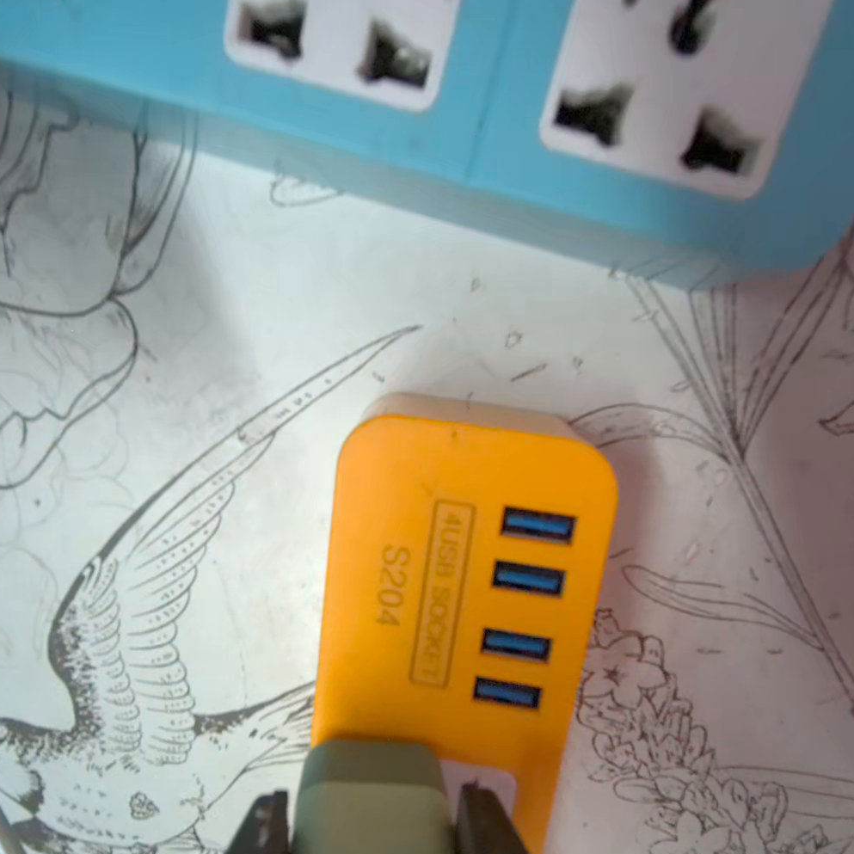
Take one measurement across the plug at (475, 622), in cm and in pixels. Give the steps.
Actual span ≈ 5.0 cm
Edge pixels: (325, 590), (587, 646)
Span in pixels = sqrt((587 - 325)^2 + (646 - 590)^2) = 268 px
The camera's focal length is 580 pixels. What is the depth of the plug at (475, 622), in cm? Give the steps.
Depth = focal length * actual span / span in pixels = 580 * 5.0 / 268 = 10.8 cm
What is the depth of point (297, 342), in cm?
12.8
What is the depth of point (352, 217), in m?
0.121
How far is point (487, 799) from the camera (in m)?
0.090
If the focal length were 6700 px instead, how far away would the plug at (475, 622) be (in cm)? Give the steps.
Depth = focal length * actual span / span in pixels = 6700 * 5.0 / 268 = 125.0 cm
